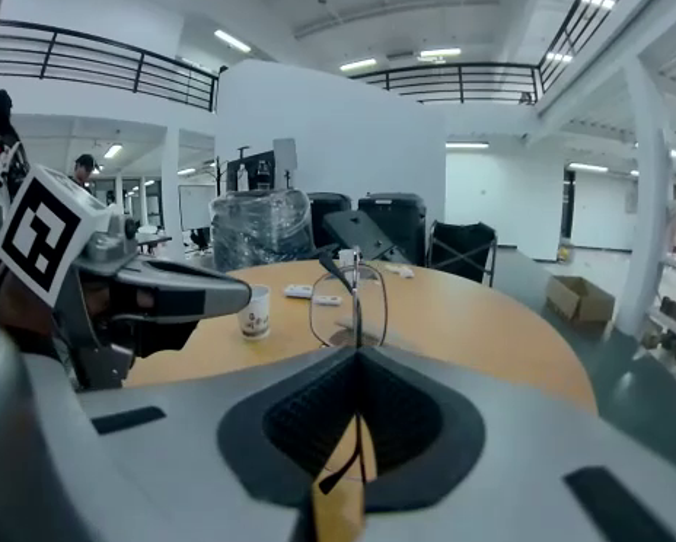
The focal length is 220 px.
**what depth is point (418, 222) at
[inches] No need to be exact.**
~66 in

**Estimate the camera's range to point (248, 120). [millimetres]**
~2863 mm

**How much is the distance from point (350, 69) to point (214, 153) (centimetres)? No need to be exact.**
~504 cm

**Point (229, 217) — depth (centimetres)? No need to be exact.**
~139 cm

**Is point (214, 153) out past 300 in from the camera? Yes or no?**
No

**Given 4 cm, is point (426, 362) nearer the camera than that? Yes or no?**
No

